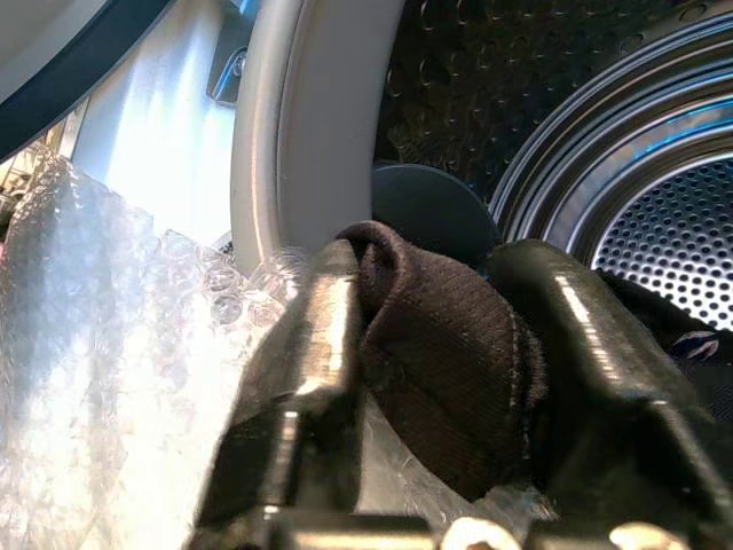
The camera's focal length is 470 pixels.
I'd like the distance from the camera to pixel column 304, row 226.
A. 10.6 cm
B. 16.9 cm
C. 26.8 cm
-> B. 16.9 cm
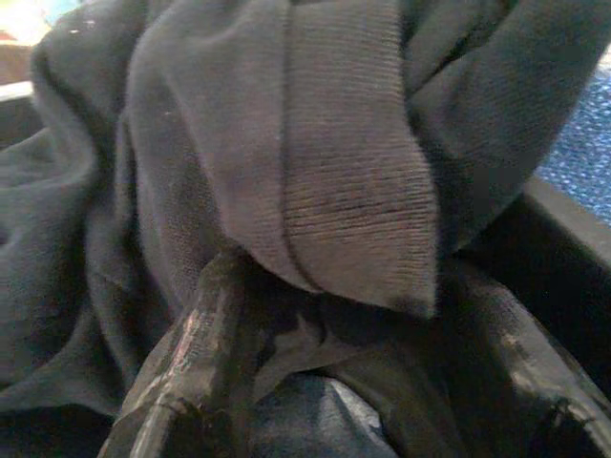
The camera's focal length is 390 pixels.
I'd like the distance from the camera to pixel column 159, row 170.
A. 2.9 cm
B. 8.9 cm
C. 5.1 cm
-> B. 8.9 cm
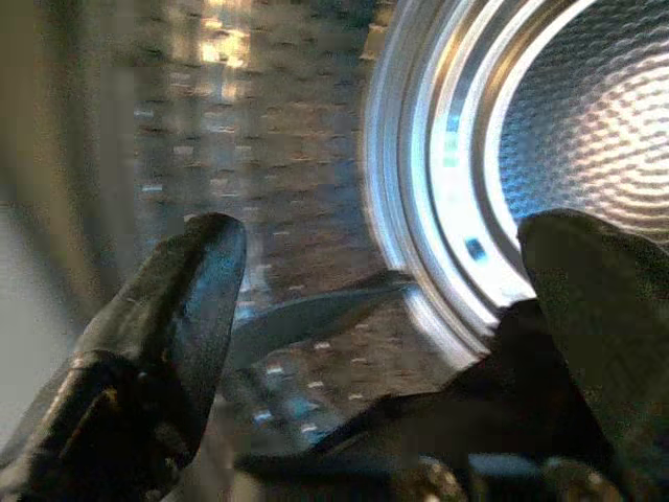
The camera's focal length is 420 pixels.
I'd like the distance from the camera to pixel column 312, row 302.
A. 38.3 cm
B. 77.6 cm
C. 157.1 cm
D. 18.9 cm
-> A. 38.3 cm
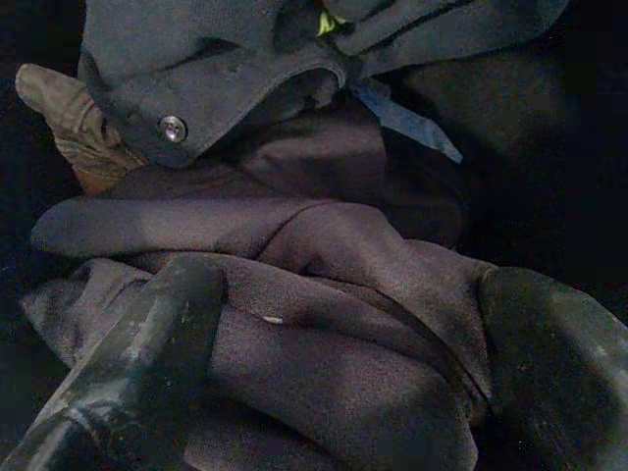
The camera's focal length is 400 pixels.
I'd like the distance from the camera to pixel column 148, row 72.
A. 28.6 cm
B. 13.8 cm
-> B. 13.8 cm
